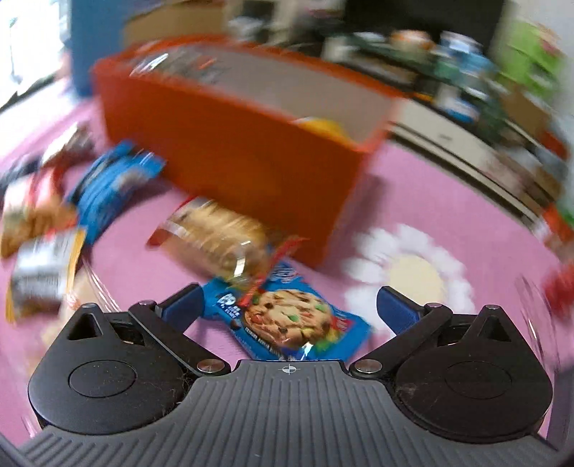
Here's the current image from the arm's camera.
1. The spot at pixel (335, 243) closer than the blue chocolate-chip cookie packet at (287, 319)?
no
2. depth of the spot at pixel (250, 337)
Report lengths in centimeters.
around 13.6 centimeters
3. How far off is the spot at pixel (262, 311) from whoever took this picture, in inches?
around 5.7 inches
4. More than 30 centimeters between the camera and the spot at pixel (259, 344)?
no
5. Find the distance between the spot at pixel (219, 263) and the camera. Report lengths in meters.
around 0.166 meters
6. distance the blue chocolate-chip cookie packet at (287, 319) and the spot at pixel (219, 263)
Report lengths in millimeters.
around 57 millimeters
